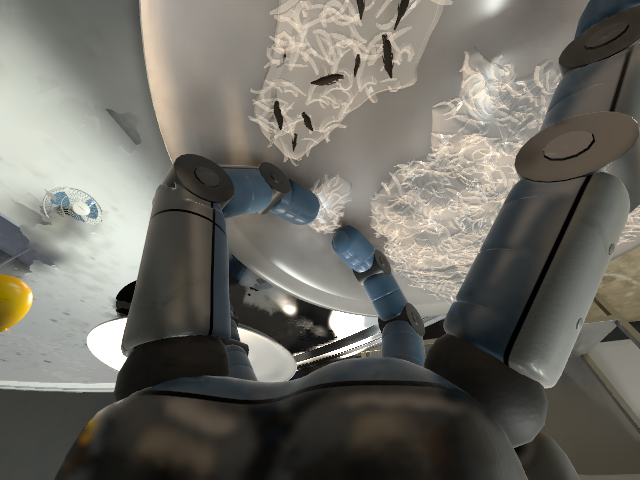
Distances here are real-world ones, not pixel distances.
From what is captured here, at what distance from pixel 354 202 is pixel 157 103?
0.092 m

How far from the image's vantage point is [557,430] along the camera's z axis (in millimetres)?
1482

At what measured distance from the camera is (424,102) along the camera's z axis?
0.096 meters

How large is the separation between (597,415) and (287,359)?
2352 millimetres

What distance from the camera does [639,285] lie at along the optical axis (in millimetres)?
1428

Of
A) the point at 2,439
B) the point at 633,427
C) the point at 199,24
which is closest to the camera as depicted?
the point at 199,24

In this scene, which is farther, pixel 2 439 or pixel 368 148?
pixel 2 439

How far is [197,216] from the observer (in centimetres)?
5.9

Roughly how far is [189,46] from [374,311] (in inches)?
6.63

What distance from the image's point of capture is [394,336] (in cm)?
11.2

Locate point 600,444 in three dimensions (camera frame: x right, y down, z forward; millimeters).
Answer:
(1648, 1202, 1392)

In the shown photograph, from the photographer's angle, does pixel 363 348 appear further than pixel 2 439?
No

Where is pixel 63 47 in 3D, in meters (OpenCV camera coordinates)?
(-0.095, -0.071, 0.088)

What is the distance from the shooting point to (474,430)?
0.026 meters

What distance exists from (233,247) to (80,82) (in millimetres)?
90

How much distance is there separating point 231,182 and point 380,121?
6.7 centimetres

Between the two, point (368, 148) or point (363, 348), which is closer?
point (368, 148)

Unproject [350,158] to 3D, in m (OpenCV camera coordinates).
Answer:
(0.014, -0.038, 0.112)

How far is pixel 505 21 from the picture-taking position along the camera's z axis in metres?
0.079

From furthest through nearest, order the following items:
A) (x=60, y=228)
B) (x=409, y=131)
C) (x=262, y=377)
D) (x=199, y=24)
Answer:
(x=262, y=377) → (x=60, y=228) → (x=409, y=131) → (x=199, y=24)

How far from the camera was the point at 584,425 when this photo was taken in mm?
1461

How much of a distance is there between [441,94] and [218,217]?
3.78 inches

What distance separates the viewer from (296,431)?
0.027m
